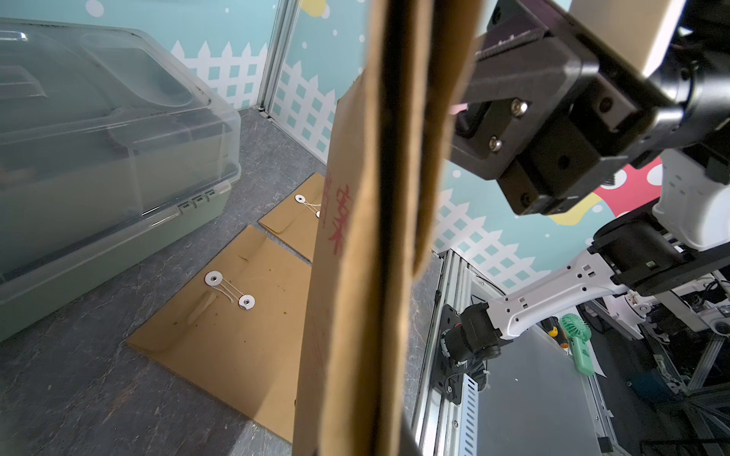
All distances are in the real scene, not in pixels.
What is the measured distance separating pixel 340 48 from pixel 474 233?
60.8 centimetres

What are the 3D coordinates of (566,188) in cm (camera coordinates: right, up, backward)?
(9.6, 1.5, -12.3)

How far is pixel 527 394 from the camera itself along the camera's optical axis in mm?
608

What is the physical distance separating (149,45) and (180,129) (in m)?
0.16

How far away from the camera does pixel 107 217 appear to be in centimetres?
27.1

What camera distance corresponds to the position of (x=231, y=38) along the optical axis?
58.3cm

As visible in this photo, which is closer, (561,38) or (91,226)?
(561,38)

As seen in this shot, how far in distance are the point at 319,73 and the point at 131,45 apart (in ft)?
1.50

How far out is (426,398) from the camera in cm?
47.5

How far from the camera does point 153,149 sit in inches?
10.88

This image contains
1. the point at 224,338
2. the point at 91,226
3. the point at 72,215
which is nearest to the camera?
the point at 72,215

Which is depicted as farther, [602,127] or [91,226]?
[91,226]

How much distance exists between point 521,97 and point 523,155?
0.04 meters

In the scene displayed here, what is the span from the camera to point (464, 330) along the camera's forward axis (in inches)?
20.32

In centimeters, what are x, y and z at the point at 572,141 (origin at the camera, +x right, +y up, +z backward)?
(9.4, 3.4, -11.7)

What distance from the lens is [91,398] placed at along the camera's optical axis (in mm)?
280

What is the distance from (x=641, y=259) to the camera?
34.0 cm
